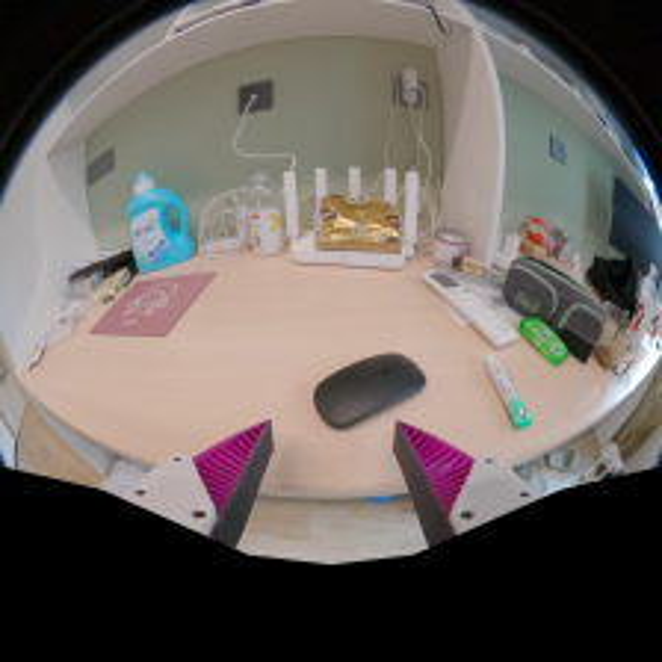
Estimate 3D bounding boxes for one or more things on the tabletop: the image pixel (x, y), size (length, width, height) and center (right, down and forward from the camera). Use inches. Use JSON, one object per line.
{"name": "black computer mouse", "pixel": [356, 391], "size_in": [4.1, 2.0, 0.9], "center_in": [1.4, 2.2, 9.5]}
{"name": "white green tube", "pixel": [497, 373], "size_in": [3.7, 1.0, 0.7], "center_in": [7.4, 2.6, 8.9]}

